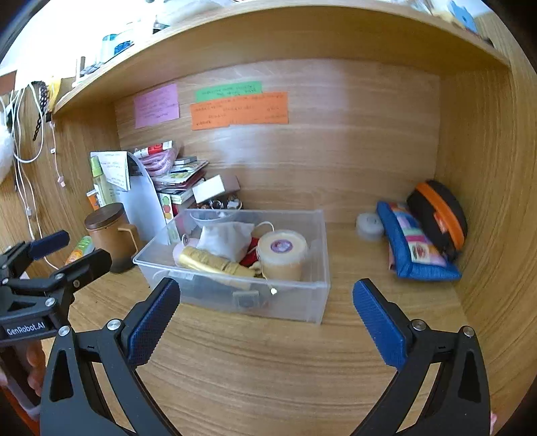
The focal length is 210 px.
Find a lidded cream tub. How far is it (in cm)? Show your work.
Pixel: (282, 255)
Edge pixels: (257, 254), (308, 255)
Size in the image = sqrt((308 - 257)^2 + (255 - 254)^2) = 51 px
Actual size: about 6.4 cm
Depth = focal length * actual size / size in the image = 210 * 6.4 / 51 = 26.4 cm
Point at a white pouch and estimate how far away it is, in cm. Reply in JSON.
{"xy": [224, 238], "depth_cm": 28.8}
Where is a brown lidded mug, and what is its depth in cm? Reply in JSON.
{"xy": [110, 235], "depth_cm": 28.9}
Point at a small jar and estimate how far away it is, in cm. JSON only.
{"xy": [369, 225], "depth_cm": 37.4}
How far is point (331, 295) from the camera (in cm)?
27.4
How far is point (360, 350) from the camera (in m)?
0.191
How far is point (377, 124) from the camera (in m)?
0.317
